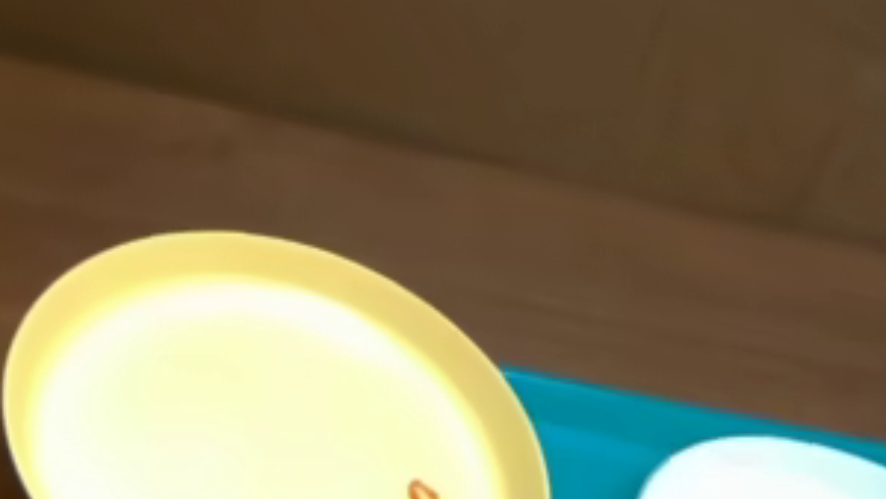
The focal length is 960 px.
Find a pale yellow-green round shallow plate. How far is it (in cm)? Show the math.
Position in the image: (276, 453)
Opposite edges: (13, 453), (538, 453)
Size in the image = 538 - 13 = 525 px
Actual size ≈ 17.8 cm
Distance from the camera = focal length × actual size / size in the image = 960 × 17.8 / 525 = 32.5 cm
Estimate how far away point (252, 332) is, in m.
0.371
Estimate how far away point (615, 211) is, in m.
0.606
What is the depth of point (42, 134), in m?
0.524
